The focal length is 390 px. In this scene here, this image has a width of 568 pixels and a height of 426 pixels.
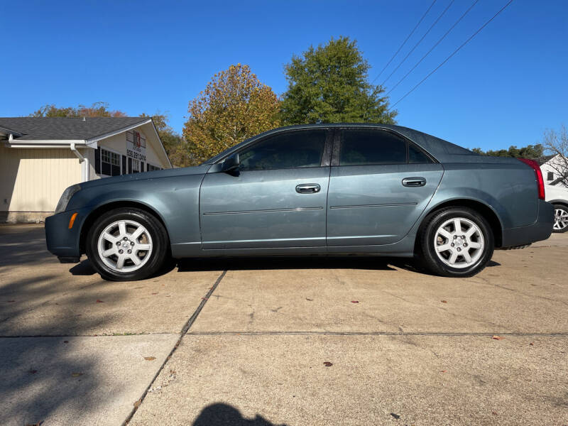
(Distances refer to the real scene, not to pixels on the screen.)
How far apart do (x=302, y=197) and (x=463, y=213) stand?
172 cm

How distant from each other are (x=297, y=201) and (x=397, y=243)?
1.15 metres

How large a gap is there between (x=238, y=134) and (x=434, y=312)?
25119 millimetres

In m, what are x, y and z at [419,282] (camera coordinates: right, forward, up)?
(1.40, 3.99, -0.72)

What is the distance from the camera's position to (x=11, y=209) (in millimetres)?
13984

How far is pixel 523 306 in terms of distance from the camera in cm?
319

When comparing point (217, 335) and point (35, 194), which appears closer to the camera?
point (217, 335)

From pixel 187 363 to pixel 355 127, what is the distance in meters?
3.10

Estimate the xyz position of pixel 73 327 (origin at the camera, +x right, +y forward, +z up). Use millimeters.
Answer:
(-1492, 2730, -813)

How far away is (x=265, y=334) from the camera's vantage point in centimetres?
258

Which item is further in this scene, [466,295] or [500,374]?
[466,295]

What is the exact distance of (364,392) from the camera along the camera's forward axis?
185 centimetres

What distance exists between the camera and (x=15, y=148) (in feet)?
45.6

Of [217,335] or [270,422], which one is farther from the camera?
[217,335]

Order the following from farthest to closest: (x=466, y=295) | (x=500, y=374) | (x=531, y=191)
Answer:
1. (x=531, y=191)
2. (x=466, y=295)
3. (x=500, y=374)

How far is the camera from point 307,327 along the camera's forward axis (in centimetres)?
270

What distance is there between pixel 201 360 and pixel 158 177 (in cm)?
242

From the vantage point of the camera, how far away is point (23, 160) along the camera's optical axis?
1403 centimetres

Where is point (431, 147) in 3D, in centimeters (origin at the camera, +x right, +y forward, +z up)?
(161, 421, 72)

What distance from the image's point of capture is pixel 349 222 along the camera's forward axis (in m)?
4.00

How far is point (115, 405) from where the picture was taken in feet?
5.75

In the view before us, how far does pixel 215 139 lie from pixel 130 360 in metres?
26.1

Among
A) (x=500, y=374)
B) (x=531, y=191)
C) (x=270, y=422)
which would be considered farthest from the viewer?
(x=531, y=191)
